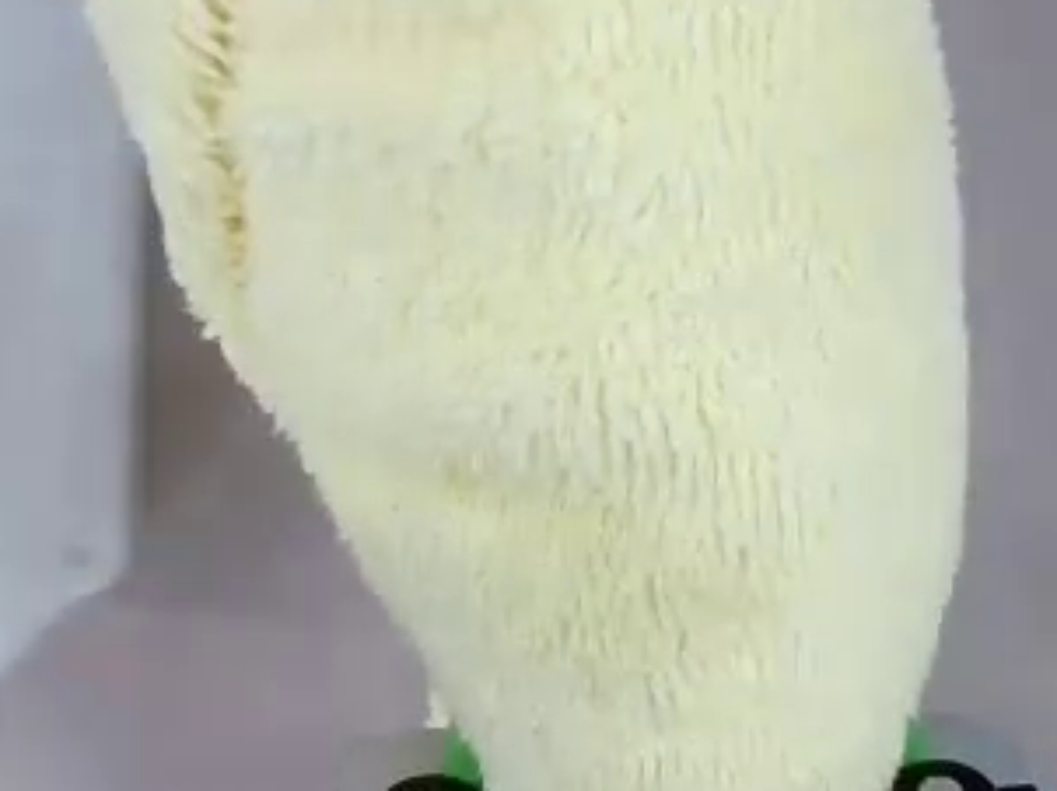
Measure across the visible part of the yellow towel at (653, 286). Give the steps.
Actual span ≈ 5.9 cm
Opposite edges: (241, 369), (958, 225)
Span in pixels = √((958 − 241)² + (369 − 225)²) = 731 px
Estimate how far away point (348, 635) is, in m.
0.364
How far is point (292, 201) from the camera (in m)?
0.091
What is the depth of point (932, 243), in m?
0.101
